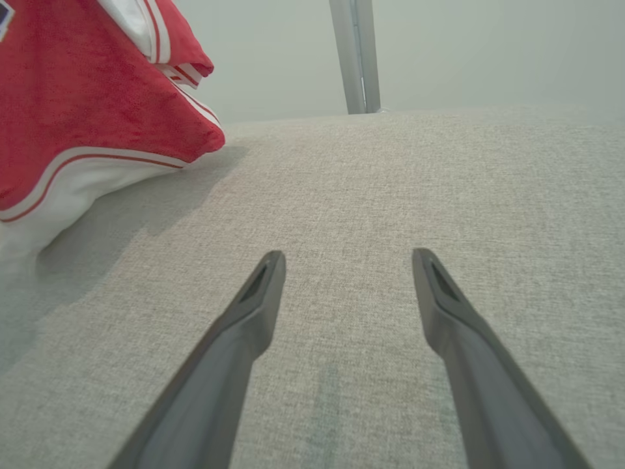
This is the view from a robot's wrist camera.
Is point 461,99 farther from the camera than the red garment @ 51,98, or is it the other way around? point 461,99
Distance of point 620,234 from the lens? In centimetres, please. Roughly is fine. ~15 cm
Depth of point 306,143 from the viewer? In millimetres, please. ~310 mm
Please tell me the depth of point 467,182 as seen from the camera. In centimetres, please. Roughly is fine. ~21 cm
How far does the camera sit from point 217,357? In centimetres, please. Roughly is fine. ~7 cm
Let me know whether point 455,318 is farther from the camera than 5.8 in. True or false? false
